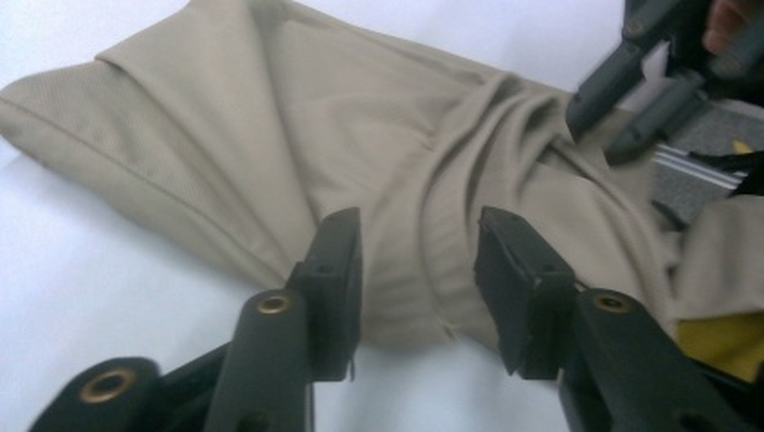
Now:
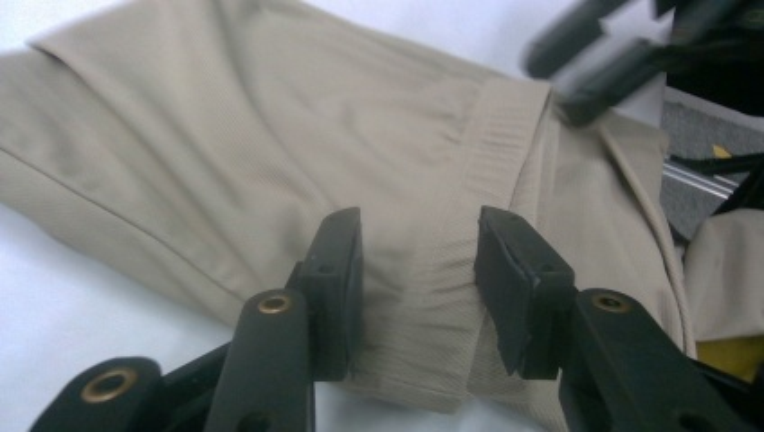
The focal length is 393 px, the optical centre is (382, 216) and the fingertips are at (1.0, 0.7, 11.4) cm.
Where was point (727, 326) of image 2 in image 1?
[724, 303]
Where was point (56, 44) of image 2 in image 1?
[118, 56]
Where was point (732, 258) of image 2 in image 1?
[729, 241]
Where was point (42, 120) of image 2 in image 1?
[111, 118]
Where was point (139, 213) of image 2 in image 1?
[190, 195]
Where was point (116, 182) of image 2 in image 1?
[169, 169]
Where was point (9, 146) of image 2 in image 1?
[89, 140]
